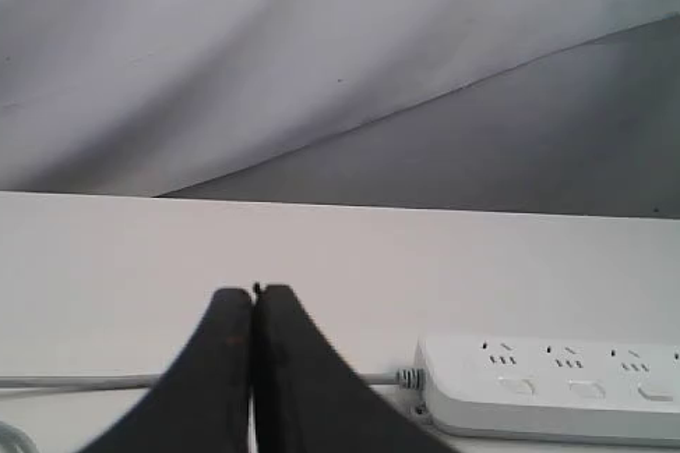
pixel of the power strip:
(563,392)
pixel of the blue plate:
No blue plate visible
